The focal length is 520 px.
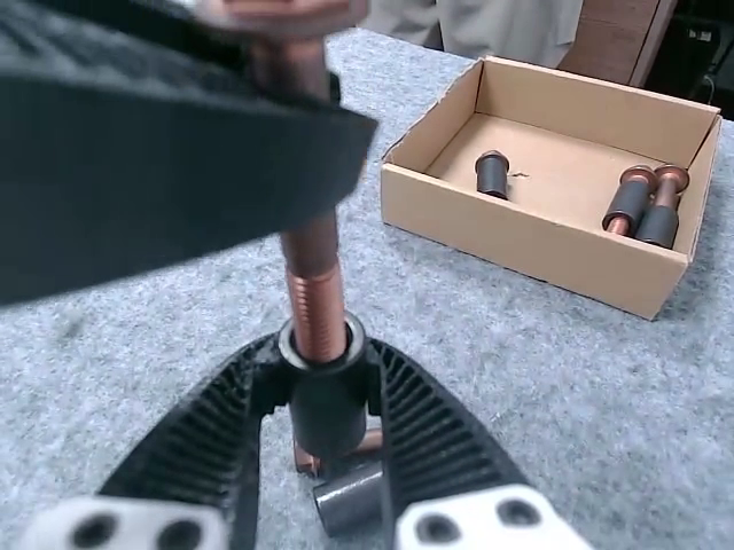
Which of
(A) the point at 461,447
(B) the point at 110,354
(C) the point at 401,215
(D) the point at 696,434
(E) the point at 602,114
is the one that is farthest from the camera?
(E) the point at 602,114

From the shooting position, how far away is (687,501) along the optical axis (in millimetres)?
193

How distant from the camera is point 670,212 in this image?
0.909ft

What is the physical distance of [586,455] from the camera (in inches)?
8.16

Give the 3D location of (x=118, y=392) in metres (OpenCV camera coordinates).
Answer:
(-0.112, 0.058, 0.240)

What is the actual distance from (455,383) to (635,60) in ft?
3.414

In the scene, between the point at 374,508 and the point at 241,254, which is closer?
the point at 374,508

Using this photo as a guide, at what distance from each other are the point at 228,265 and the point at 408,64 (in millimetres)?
254

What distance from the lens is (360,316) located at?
10.26 inches

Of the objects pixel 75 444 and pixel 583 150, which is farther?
pixel 583 150

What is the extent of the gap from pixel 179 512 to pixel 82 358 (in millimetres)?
212

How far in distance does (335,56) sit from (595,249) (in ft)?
1.004

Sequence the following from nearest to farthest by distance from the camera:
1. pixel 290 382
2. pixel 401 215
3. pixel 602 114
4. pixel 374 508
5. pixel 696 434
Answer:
pixel 290 382 → pixel 374 508 → pixel 696 434 → pixel 401 215 → pixel 602 114

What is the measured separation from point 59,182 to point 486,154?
12.03 inches

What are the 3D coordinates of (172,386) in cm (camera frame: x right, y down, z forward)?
(-8.7, 5.6, 24.0)

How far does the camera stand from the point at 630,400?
0.223 meters

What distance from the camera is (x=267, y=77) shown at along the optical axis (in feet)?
0.225

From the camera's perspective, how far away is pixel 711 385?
22.6cm

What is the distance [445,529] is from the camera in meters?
0.076

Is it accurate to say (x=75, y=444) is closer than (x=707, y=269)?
Yes

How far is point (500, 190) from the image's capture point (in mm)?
301

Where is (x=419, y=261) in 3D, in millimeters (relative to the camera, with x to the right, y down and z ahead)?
(31, -2, 284)

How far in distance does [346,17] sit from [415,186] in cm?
21.3
